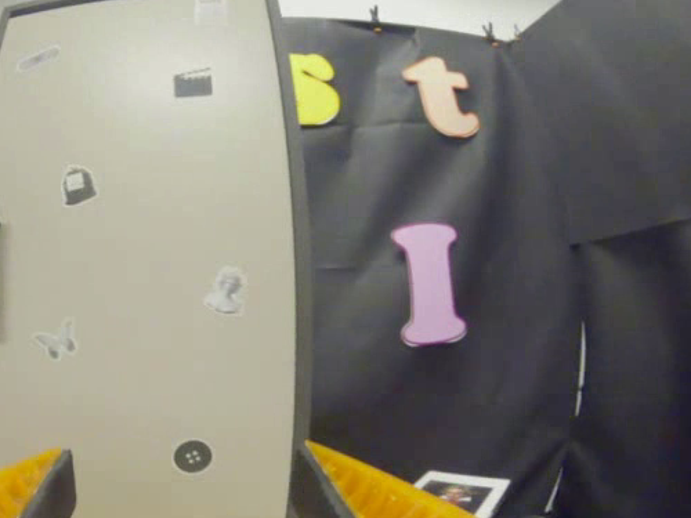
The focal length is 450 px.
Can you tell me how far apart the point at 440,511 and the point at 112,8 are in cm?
64.6

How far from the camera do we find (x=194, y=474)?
1.298ft

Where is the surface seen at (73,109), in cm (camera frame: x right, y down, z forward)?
(-29.0, -20.3, 40.7)

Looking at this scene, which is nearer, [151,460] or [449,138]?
[151,460]

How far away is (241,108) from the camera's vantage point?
44.6cm

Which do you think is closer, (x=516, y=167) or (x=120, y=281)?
(x=120, y=281)

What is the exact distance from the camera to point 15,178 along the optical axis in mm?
381

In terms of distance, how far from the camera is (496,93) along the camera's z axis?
3.929 feet

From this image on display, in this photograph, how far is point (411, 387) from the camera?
42.94 inches

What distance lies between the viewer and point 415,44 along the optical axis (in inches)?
49.21

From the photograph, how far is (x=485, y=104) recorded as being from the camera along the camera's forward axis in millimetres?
1205

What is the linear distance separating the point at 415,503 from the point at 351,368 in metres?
0.993

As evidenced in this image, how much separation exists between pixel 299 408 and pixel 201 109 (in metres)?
0.371

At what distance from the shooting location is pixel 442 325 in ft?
3.616

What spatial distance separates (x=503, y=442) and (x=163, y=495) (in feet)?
3.200

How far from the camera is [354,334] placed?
1087mm

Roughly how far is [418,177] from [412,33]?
0.570m

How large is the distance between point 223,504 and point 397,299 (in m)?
0.778

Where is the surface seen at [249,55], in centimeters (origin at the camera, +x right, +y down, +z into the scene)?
(-9.1, -27.0, 46.3)

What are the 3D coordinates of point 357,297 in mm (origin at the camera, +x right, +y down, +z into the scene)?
(32, 107, 1103)

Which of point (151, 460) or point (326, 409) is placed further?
point (326, 409)
